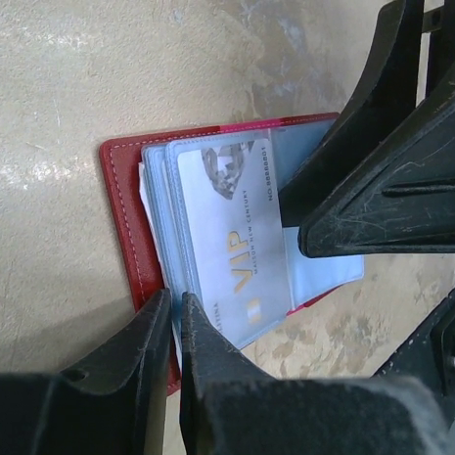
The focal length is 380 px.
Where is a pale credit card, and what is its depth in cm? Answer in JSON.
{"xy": [227, 180], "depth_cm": 16.1}
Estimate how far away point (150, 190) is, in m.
0.143
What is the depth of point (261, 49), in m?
0.198
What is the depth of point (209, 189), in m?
0.155
